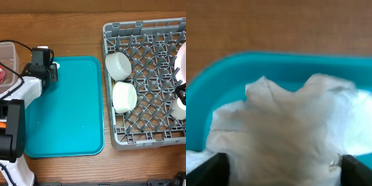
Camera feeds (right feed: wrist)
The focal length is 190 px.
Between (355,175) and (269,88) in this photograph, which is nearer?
(355,175)

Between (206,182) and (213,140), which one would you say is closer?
(206,182)

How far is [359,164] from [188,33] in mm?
146

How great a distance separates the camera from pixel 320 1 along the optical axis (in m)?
0.137

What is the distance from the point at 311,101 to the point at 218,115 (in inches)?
1.98

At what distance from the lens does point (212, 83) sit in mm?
122

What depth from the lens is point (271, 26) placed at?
13.9cm

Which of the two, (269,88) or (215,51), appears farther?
(215,51)

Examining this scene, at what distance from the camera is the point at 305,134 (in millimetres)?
91

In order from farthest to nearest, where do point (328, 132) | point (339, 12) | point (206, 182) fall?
point (339, 12) → point (328, 132) → point (206, 182)

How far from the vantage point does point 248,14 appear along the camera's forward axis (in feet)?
0.470

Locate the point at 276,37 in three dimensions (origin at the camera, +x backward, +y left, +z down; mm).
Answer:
(-136, 2, -40)

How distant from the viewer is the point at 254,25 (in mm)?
141

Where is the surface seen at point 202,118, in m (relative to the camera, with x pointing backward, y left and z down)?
(-0.125, 0.050, 0.017)

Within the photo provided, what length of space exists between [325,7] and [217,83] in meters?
0.094

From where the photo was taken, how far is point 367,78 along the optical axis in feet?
0.372

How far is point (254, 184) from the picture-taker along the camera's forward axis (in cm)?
8.7

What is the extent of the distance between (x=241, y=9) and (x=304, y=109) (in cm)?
9.7

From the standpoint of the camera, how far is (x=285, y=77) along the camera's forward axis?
4.82 inches

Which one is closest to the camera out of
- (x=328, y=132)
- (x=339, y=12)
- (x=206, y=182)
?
(x=206, y=182)

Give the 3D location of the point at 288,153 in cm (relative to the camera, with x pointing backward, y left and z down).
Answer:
(-8.9, -0.5, 2.9)
